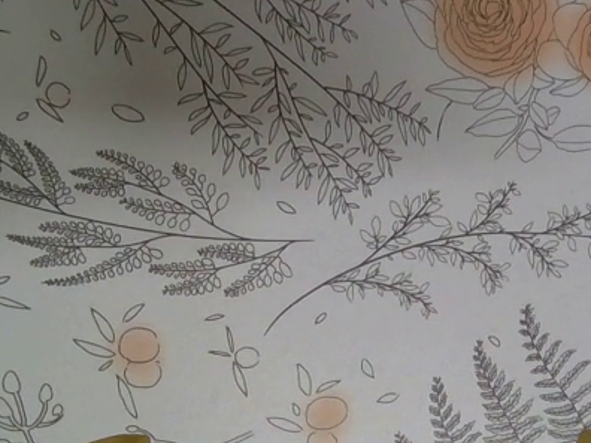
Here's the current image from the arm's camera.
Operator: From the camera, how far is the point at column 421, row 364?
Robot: Roughly 7.0 inches
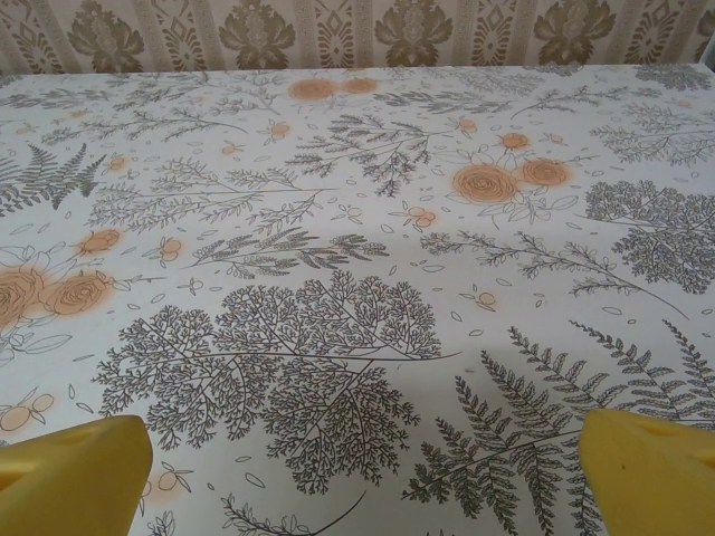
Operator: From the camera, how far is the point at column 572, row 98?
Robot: Roughly 13.6 inches
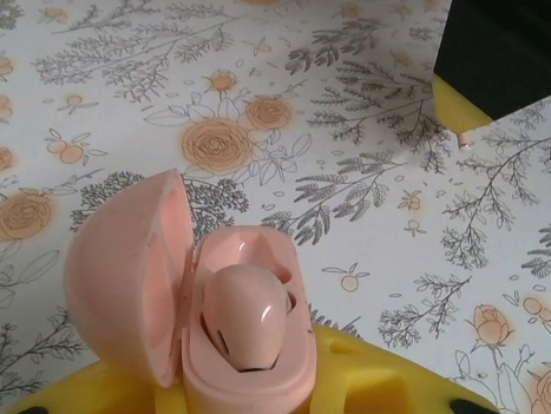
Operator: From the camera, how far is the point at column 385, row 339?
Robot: Roughly 8.1 inches
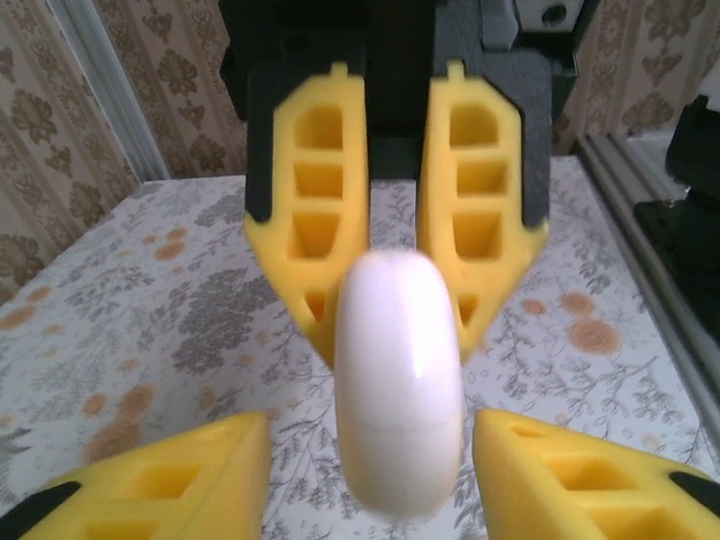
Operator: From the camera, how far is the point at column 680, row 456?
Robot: Roughly 11.0 inches
